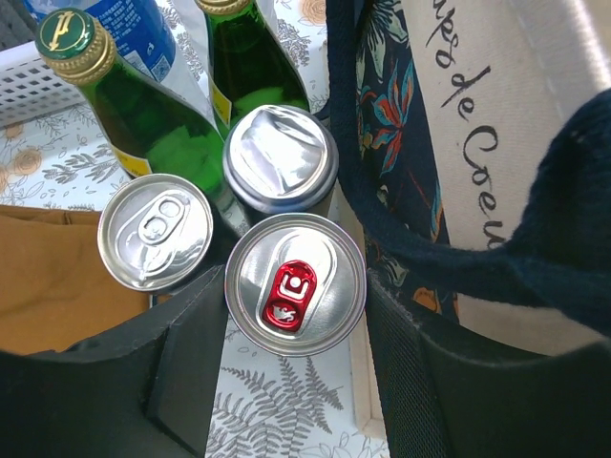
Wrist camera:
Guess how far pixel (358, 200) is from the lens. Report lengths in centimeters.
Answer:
Around 19.3 centimetres.
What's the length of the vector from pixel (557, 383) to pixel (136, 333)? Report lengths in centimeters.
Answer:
Around 7.8 centimetres.
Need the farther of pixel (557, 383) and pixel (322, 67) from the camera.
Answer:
Pixel (322, 67).
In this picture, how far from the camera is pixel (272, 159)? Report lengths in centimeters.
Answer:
Around 17.1 centimetres.
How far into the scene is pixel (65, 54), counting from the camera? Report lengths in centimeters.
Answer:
Around 14.6 centimetres.
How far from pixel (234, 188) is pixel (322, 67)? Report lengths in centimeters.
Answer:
Around 22.6 centimetres.
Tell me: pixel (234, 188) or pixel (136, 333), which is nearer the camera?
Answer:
Pixel (136, 333).
